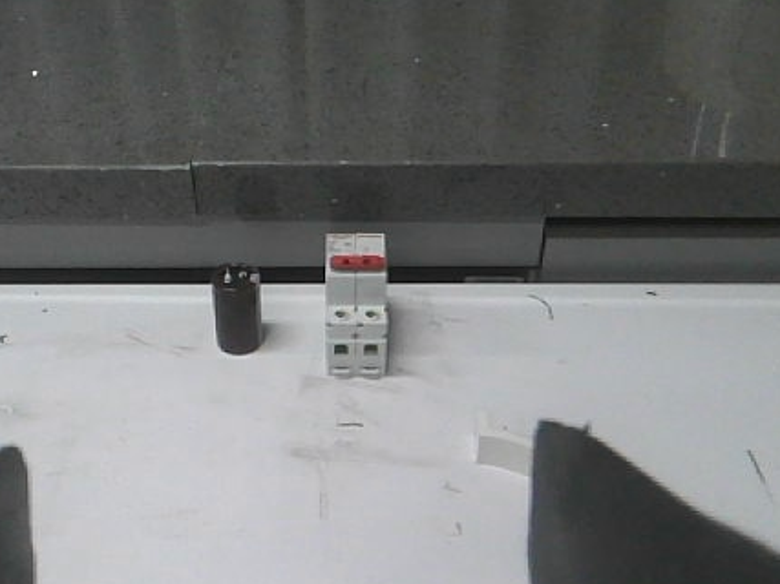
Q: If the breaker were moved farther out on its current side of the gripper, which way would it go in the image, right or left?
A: right
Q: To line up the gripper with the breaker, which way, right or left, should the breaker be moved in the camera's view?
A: left
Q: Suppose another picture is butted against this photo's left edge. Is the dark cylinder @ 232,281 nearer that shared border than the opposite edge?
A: yes
